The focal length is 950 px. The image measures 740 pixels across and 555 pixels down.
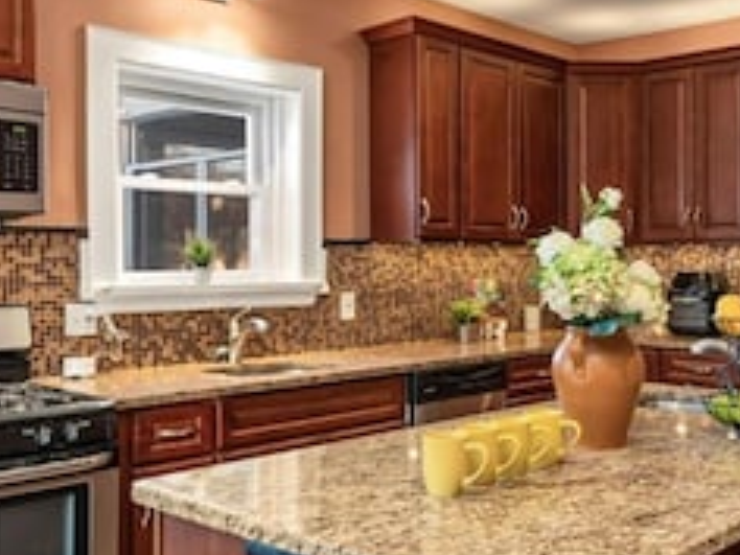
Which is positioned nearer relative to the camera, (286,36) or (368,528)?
(368,528)

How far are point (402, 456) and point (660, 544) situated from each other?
2.43ft

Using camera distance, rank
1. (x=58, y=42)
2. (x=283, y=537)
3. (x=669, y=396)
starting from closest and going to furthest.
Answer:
(x=283, y=537) < (x=669, y=396) < (x=58, y=42)

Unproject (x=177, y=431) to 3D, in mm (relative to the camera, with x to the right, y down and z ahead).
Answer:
(-592, 482, 3102)

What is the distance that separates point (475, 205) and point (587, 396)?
2720mm

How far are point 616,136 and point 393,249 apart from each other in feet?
5.02

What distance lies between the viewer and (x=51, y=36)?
3.48 metres

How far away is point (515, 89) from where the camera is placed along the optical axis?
4818 mm

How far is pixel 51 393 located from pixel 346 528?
1835mm

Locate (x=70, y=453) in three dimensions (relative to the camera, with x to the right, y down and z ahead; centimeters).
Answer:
(-83, 50, 283)

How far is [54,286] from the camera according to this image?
350 cm

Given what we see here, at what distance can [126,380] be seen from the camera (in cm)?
334

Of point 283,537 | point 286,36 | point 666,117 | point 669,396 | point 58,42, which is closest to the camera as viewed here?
point 283,537

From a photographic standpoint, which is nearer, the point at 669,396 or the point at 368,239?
the point at 669,396

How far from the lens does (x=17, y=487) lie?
2.73 metres

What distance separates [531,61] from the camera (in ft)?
16.1

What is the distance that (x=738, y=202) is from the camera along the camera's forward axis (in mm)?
4785

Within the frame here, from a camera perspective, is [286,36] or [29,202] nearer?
[29,202]

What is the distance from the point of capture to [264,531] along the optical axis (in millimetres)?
1465

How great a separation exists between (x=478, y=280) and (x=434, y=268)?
314mm

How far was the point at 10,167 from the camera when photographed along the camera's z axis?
3.12 metres

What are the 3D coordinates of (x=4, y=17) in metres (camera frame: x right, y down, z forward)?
(-1.13, -0.82, 3.10)

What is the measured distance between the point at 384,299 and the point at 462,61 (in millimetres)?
1216
